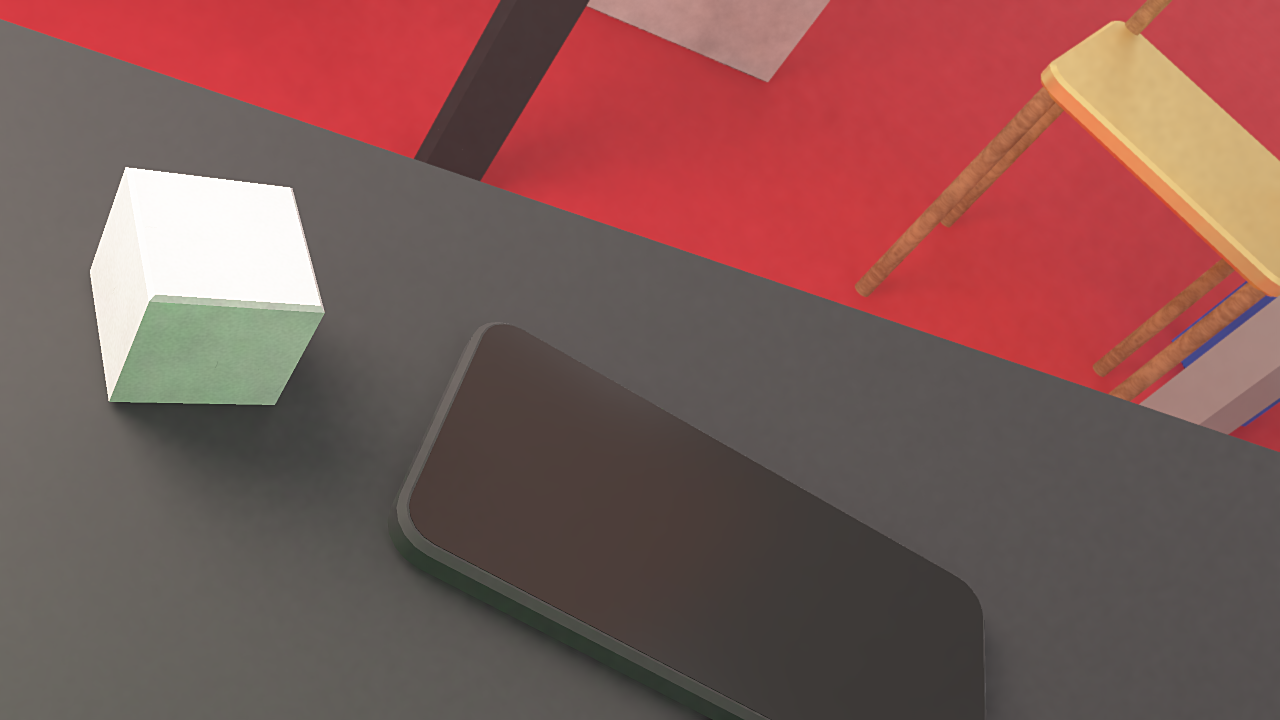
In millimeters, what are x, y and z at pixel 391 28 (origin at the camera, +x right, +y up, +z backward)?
(-354, 472, -1811)

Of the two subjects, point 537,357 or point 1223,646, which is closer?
point 537,357

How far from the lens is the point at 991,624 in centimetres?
33.9

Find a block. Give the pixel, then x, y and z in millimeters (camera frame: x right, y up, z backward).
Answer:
[202,290], at (-79, 13, -231)

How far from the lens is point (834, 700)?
0.926 feet

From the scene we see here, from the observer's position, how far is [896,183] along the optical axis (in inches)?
90.90

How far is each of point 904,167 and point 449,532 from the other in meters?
2.209

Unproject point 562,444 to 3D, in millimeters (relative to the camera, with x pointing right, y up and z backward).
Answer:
(-18, -19, -288)

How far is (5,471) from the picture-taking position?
0.741 feet

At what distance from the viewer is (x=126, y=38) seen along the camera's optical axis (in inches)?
60.04

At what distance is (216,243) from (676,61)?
1999 millimetres

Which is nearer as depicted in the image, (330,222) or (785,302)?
(330,222)

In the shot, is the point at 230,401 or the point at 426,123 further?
the point at 426,123

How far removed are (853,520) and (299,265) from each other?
0.507ft

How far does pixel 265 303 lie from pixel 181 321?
0.015 metres

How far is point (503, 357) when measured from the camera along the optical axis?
0.969ft

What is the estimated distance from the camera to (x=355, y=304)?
29.4cm

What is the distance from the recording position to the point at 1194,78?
11.970 ft
